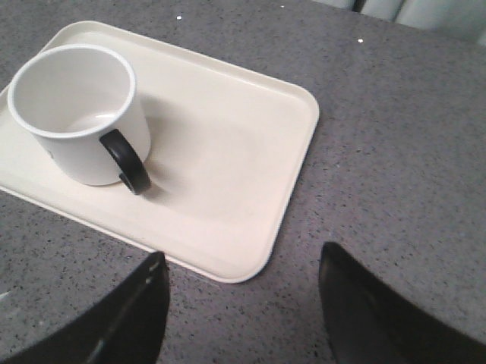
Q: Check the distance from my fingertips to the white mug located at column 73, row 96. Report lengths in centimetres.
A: 27.8 centimeters.
